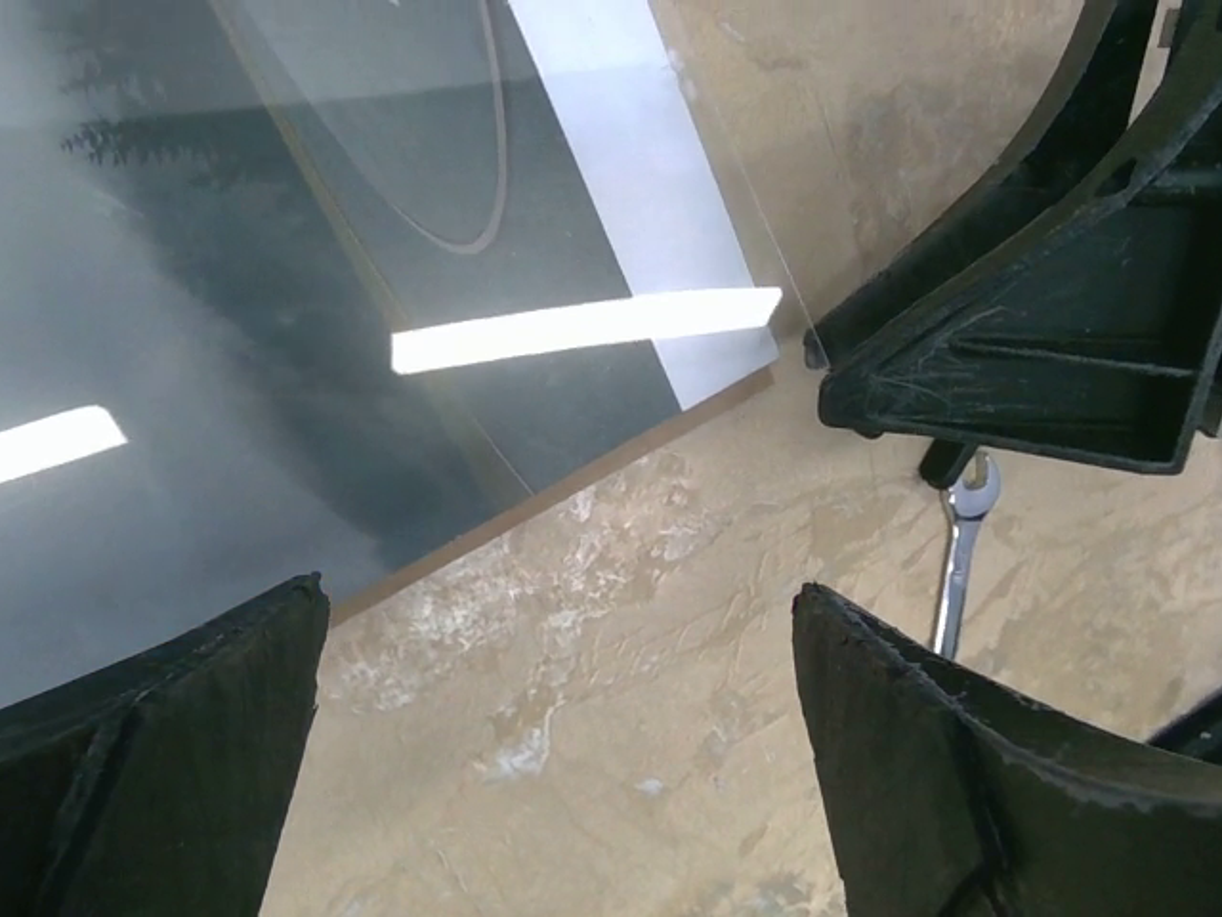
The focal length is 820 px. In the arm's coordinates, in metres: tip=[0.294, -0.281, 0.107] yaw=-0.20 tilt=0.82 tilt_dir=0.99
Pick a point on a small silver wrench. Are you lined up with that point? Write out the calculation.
Small silver wrench: pixel (970, 495)
Spot straight below the gripper: (458, 526)
Offset right in the image ≈ 0.189 m
Offset up in the image ≈ 0.000 m
Image right, in the arm's axes = (cos(yaw), sin(yaw)) = (cos(-0.20), sin(-0.20)) = (0.980, -0.199)
Image up, in the arm's axes = (-sin(yaw), cos(yaw)) = (0.199, 0.980)
Move = offset right · image right + offset up · image up = 0.189 · (0.980, -0.199) + 0.000 · (0.199, 0.980) = (0.185, -0.038) m
Target = tip + move = (0.294, -0.281) + (0.185, -0.038) = (0.479, -0.319) m
Length of the move = √(0.185² + (-0.038)²) = 0.189 m
Lined up (within 0.02 m)? 0.189 ≥ 0.02, so no
